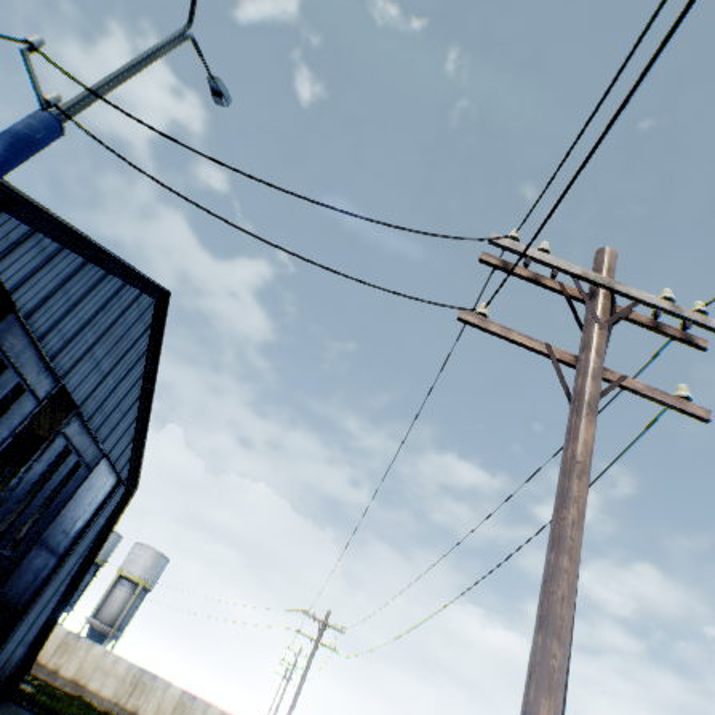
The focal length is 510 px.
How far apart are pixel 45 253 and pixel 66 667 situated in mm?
41822

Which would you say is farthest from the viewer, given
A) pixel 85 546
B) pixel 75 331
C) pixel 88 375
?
pixel 85 546

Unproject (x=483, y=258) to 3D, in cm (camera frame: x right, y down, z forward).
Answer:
(129, -102, 517)

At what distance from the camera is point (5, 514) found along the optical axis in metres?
19.7

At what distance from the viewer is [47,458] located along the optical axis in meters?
20.7

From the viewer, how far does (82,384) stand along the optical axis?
21.1 metres

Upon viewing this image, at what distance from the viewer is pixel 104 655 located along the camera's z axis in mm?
43995

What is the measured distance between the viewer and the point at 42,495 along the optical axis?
21.5m

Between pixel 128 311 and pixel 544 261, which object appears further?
pixel 128 311

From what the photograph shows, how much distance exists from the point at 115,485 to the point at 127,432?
10.9 feet

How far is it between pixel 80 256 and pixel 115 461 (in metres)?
13.2

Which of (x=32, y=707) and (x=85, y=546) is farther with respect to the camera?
(x=32, y=707)

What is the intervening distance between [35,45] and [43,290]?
15373 mm

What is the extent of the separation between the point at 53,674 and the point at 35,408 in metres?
36.3

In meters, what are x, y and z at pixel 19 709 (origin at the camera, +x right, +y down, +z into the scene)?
(-16.36, 17.00, 25.59)

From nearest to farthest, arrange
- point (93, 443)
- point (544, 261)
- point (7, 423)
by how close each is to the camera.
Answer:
point (544, 261)
point (7, 423)
point (93, 443)

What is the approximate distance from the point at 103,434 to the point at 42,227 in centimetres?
1197

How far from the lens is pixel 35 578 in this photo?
2421 cm

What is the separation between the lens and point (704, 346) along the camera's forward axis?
16.3 ft

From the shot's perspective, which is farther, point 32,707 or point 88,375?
point 32,707

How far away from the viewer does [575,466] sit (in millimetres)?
3812

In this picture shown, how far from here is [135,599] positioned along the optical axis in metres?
51.9

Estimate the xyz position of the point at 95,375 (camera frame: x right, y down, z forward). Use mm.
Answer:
(-11049, 676, 21683)
